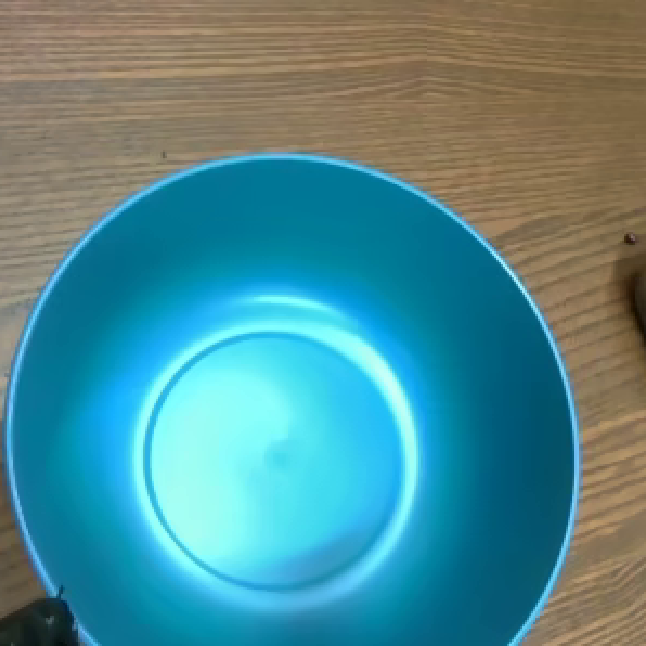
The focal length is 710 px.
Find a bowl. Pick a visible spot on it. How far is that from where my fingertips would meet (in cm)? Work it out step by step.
Where the fingertips would meet: pixel (421, 641), depth: about 9.5 cm
Bowl: pixel (287, 443), depth: about 25.7 cm
Forward = object depth - fingertip depth = 25.7 - 9.5 = 16.2 cm
Right of the fingertips: about -5.1 cm
Down from the fingertips: about -1.5 cm
Straight-line distance = sqrt(forward^2 + right^2 + down^2) = sqrt(16.2^2 + (-5.1)^2 + (-1.5)^2) = 17.0 cm
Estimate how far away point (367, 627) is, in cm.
23.7
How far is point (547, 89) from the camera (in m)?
0.43
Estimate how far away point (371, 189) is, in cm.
22.8
